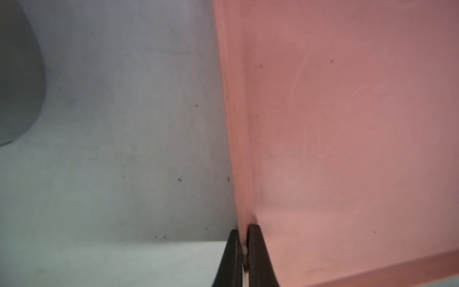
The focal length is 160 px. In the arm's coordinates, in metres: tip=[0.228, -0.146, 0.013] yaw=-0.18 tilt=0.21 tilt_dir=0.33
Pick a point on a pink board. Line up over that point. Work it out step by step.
Pink board: pixel (340, 75)
Spot straight below the gripper: (233, 233)
Gap right in the image ≈ 0.048 m
Gap up in the image ≈ 0.082 m
Image right, in the arm's axes = (cos(yaw), sin(yaw)) = (cos(-0.18), sin(-0.18)) = (0.984, -0.179)
Image up, in the arm's axes = (-sin(yaw), cos(yaw)) = (0.179, 0.984)
Move = gap right · image right + gap up · image up = 0.048 · (0.984, -0.179) + 0.082 · (0.179, 0.984) = (0.062, 0.072) m
New position = tip + move = (0.228, -0.146) + (0.062, 0.072) = (0.290, -0.074) m
Length of the move = √(0.062² + 0.072²) = 0.095 m
Lined up to begin with (within 0.02 m)? 0.095 ≥ 0.02, so no
